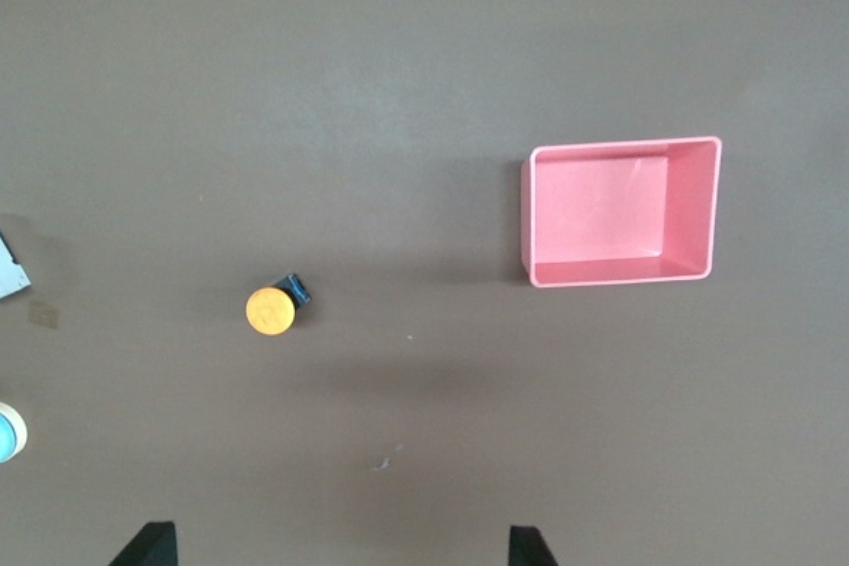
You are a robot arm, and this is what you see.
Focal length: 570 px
Say the pink box at pixel (x=619, y=210) is blown leftward. Does it drift toward the middle or the edge of the image?
Answer:
the middle
Scanning the photo from its left edge to its right, does the centre come before or after the yellow button at pixel (x=269, y=308)?
Answer:
after
